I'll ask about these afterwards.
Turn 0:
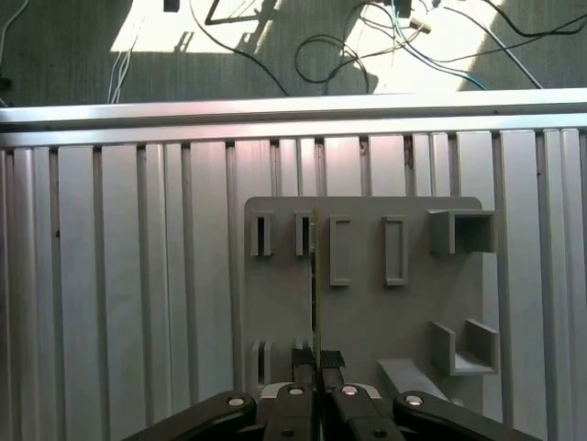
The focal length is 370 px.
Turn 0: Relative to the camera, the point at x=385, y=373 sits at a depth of 29.7 centimeters.
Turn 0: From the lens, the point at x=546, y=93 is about 32.3 centimeters away.
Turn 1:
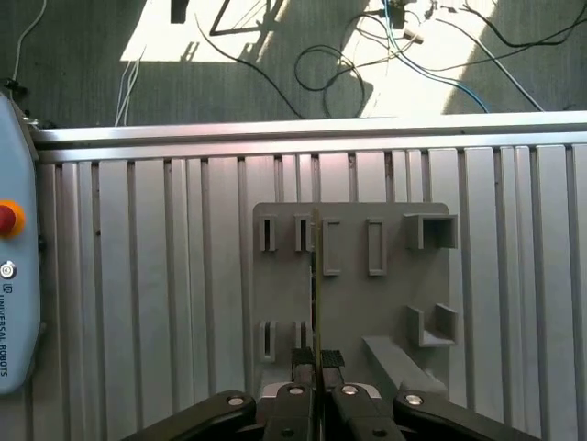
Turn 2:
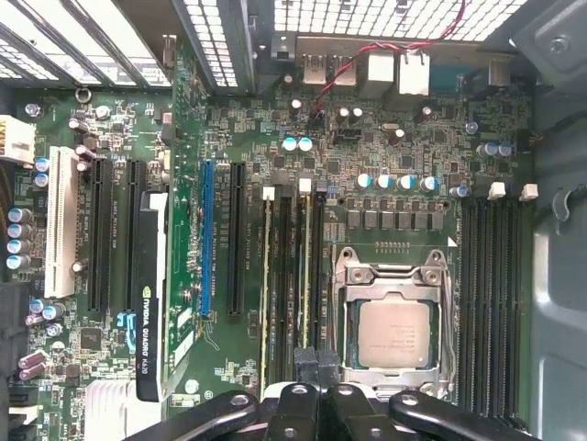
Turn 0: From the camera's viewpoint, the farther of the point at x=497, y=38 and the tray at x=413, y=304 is the point at x=497, y=38.
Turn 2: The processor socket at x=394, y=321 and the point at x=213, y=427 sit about 15.0 centimeters from each other.
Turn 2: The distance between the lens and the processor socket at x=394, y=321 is 21.8 centimeters.
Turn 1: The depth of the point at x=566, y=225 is 39.0 centimeters.
